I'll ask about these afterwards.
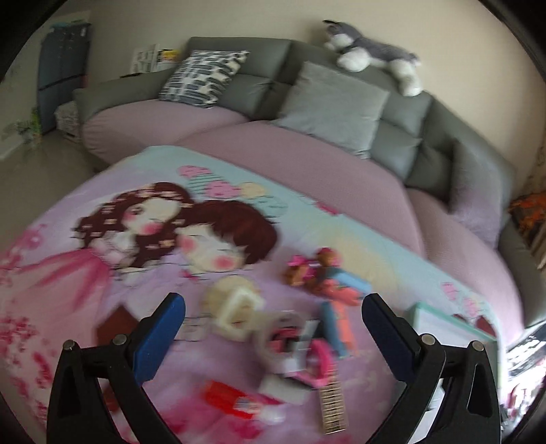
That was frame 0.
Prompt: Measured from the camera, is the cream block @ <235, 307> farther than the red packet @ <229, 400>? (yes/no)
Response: Yes.

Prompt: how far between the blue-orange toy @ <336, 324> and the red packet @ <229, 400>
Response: Approx. 0.135 m.

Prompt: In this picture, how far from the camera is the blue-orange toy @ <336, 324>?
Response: Approx. 0.206 m.

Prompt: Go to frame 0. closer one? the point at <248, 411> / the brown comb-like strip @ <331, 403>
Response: The point at <248, 411>.

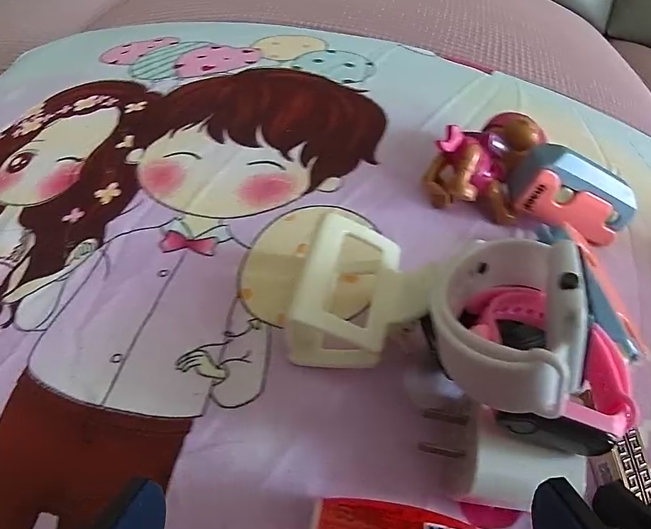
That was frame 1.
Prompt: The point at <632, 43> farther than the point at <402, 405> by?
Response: Approx. 0.523 m.

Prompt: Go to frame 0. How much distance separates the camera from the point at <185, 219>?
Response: Approx. 0.292 m.

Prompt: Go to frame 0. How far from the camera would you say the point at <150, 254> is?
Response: Approx. 0.239 m.

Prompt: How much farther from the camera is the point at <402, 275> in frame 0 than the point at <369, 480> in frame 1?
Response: 0.185 m.

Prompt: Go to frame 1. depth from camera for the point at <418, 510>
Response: Approx. 0.113 m.

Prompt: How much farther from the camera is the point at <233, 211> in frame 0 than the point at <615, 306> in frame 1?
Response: 0.171 m.

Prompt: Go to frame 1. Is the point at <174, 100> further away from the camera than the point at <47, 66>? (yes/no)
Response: No.

